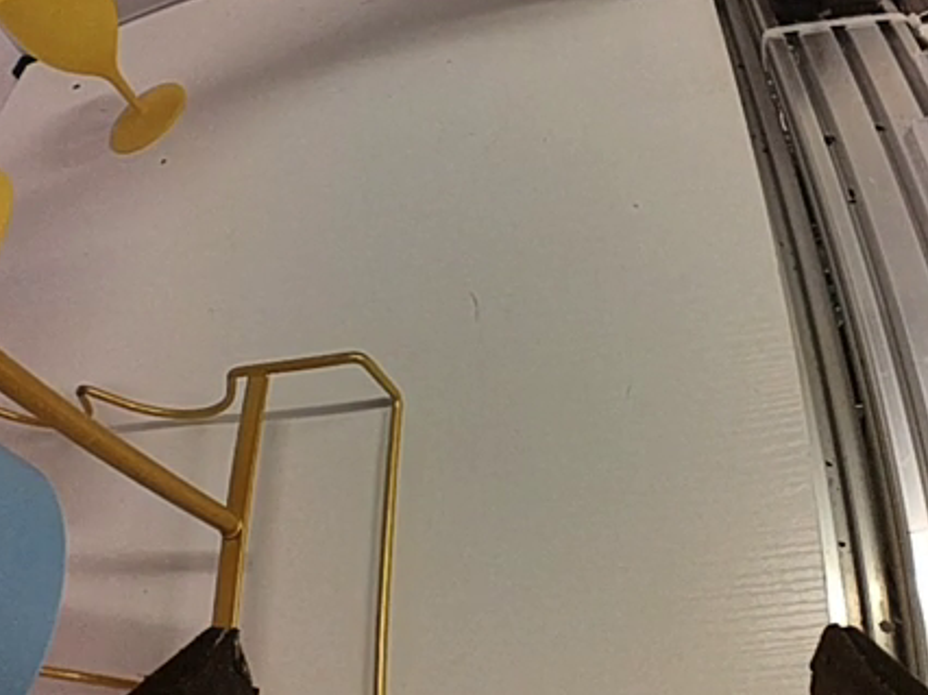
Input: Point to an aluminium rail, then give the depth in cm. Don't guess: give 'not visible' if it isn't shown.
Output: <907, 351>, 29.1 cm
